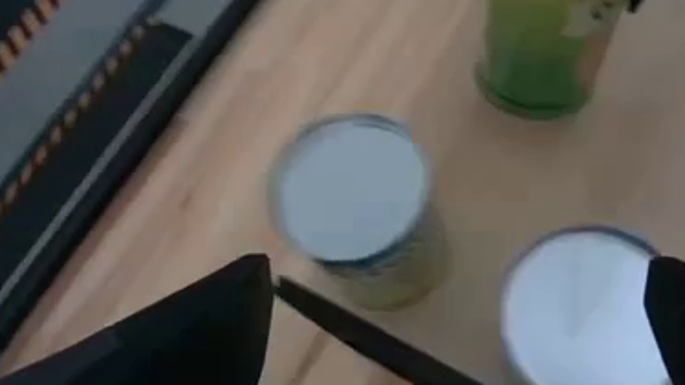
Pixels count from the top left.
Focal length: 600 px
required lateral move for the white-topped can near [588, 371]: Right.
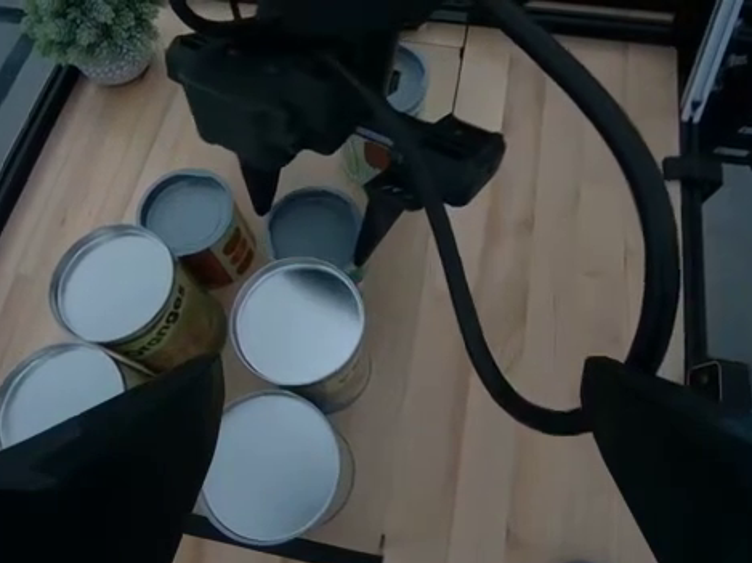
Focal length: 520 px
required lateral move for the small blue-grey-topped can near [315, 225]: Left.
